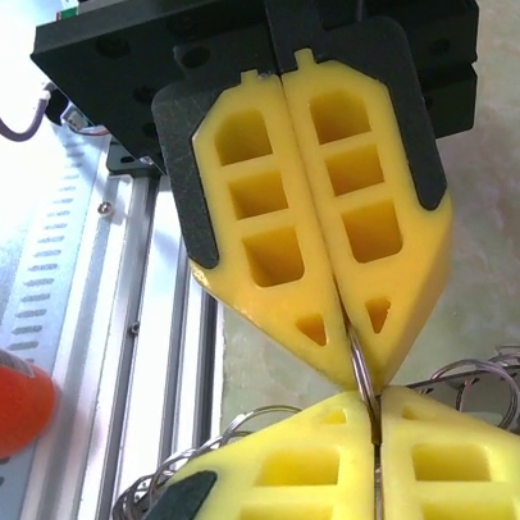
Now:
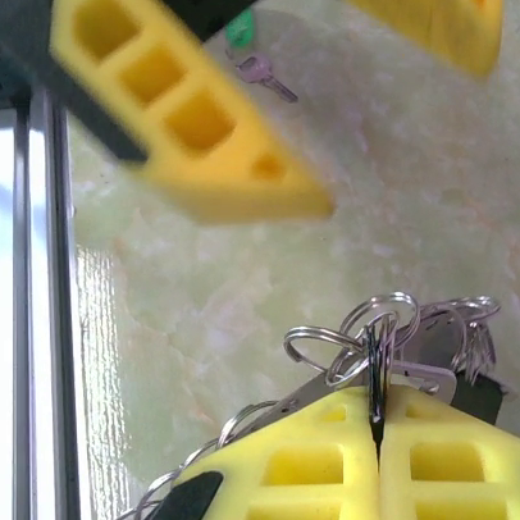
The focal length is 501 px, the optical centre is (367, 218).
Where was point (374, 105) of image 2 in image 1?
[512, 182]
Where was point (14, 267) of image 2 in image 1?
[173, 314]
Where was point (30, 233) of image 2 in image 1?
[188, 286]
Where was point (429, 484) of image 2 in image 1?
on the gripper
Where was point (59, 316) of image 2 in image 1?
[205, 365]
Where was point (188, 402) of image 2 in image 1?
hidden
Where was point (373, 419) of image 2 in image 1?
on the gripper
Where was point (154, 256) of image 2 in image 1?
hidden
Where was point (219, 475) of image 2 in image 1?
on the gripper
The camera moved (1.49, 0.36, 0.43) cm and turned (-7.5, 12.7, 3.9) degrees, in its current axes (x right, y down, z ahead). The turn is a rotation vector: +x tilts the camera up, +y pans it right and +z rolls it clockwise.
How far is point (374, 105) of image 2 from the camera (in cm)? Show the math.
Match in image 1: (512, 182)
Lens distortion: small
Corrected for the turn = (512, 182) rotated by (7.5, -12.7, -3.9) degrees = (394, 112)
Disparity in x = 394 - 374 = 20 px
Pixels from centre = 394 - 367 = 27 px
Depth = (focal length * move right - pixels from centre * move ahead) / disparity = (501 * 1.49 - 27 * 0.43) / 20 = (746.49 - 11.61) / 20 = 734.88 / 20 = 36.7 cm
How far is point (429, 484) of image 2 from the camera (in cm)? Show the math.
Match in image 1: it moves with the camera, so can't triangulate
Depth by eye: about 6.0 cm
